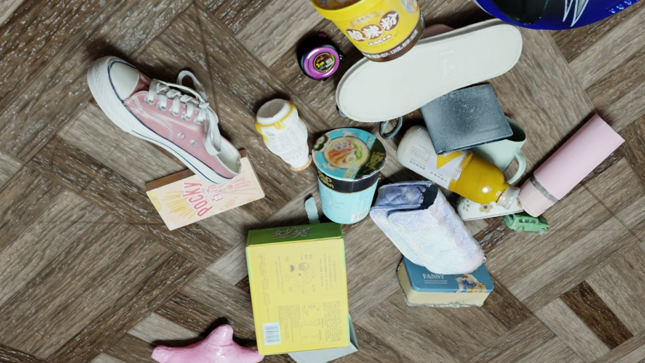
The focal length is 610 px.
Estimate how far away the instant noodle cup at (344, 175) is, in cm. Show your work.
Opposite edges: (348, 127), (348, 224)
Actual size ≈ 14.7 cm
Size in the image = 224 - 127 = 97 px
Distance from the camera = focal length · actual size / size in the image = 610 · 14.7 / 97 = 92.4 cm
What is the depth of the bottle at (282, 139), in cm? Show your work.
Opposite edges: (267, 101), (304, 169)
Actual size ≈ 11.0 cm
Size in the image = √((304 - 267)² + (169 - 101)²) = 77 px
Distance from the camera = focal length · actual size / size in the image = 610 · 11.0 / 77 = 87.1 cm
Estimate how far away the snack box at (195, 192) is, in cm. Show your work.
Opposite edges: (155, 208), (255, 172)
Actual size ≈ 16.1 cm
Size in the image = √((255 - 155)² + (208 - 172)²) = 106 px
Distance from the camera = focal length · actual size / size in the image = 610 · 16.1 / 106 = 92.7 cm
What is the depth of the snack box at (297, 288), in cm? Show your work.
Opposite edges: (298, 224), (297, 351)
Actual size ≈ 21.1 cm
Size in the image = √((298 - 297)² + (351 - 224)²) = 127 px
Distance from the camera = focal length · actual size / size in the image = 610 · 21.1 / 127 = 101.3 cm
